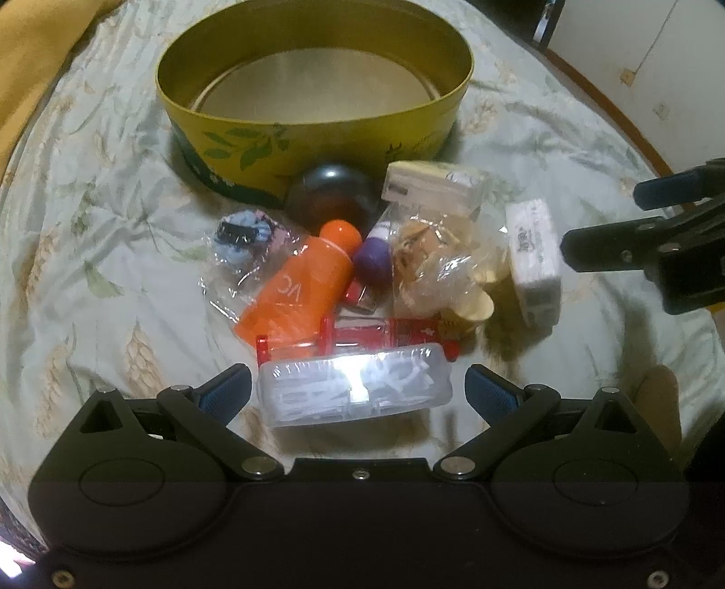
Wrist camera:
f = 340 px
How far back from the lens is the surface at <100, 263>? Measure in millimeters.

204

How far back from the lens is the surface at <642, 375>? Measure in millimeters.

201

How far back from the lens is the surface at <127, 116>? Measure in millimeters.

263

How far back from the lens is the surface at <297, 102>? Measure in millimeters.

294

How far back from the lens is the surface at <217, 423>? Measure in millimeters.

74

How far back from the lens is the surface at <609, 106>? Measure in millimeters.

1424

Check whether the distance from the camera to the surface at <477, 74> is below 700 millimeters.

Yep

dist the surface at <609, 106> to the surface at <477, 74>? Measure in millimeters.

1947

